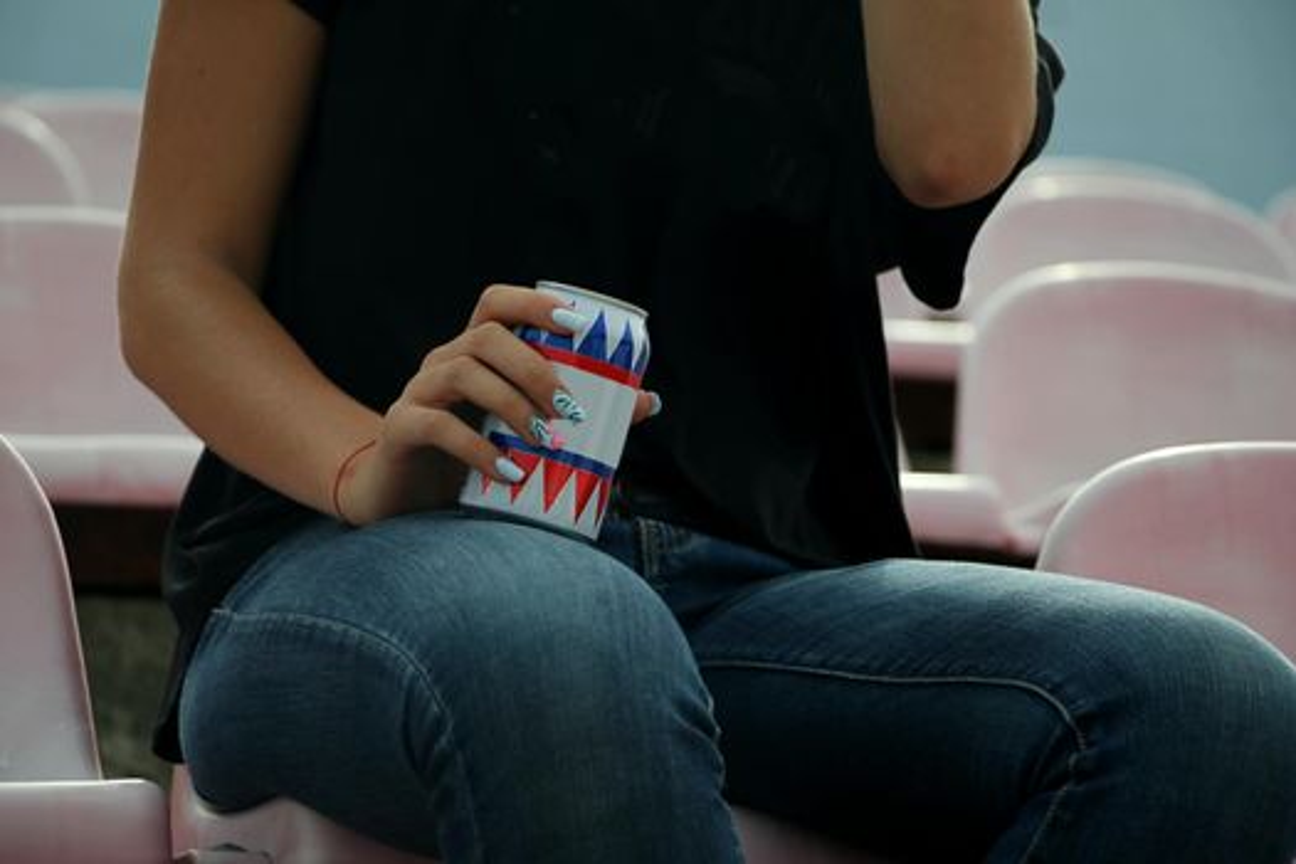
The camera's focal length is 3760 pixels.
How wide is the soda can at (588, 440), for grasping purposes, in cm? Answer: 6.7cm
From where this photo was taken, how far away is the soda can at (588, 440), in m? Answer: 1.827m
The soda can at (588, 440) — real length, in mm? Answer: 116mm
